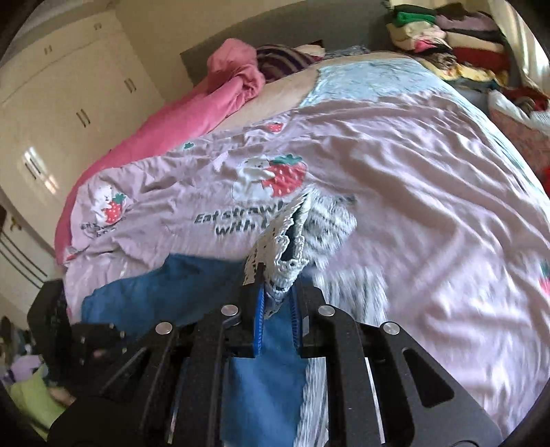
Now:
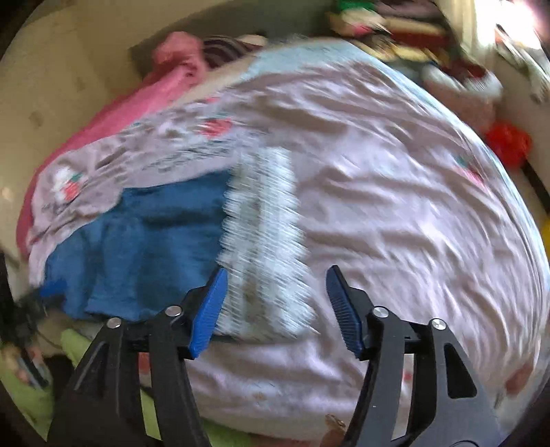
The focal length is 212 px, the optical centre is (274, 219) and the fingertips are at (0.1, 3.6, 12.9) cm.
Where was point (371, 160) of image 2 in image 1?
[473, 286]
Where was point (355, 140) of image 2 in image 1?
[460, 246]
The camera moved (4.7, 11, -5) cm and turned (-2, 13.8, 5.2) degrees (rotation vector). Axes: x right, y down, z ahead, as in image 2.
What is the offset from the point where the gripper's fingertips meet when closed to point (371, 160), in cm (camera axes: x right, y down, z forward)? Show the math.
Match in image 1: (473, 286)
Lens distortion: too large to triangulate
Estimated depth ≈ 22.4 cm
Right of the camera ≈ 11.4 cm
Down from the camera ≈ -6.9 cm
Offset = (right, down, depth) - fingertips = (11.4, -6.9, 22.4) - (0.1, 3.6, 12.9) = (11.3, -10.5, 9.5) cm
Would closing now pinch that exact spot? no
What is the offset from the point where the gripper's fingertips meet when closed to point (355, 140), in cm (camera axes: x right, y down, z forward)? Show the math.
Match in image 1: (460, 246)
Lens distortion: too large to triangulate
Estimated depth ≈ 24.4 cm
Right of the camera ≈ 10.4 cm
Down from the camera ≈ -10.2 cm
Offset = (right, down, depth) - fingertips = (10.4, -10.2, 24.4) - (0.1, 3.6, 12.9) = (10.3, -13.8, 11.5) cm
Would closing now pinch that exact spot? no
